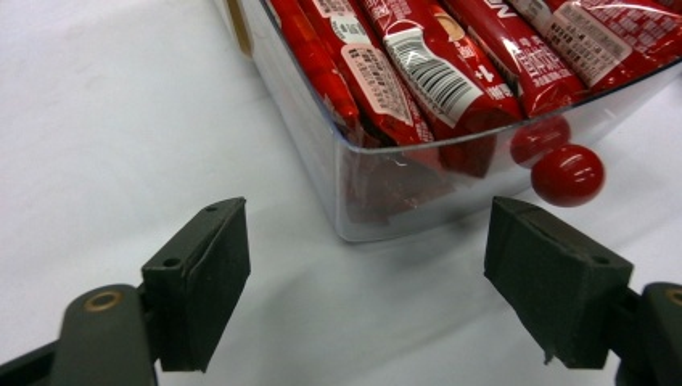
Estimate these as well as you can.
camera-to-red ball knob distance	9.2 cm
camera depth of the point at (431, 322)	10.6 cm
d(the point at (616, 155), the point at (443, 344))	10.6 cm
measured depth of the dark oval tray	Not in frame
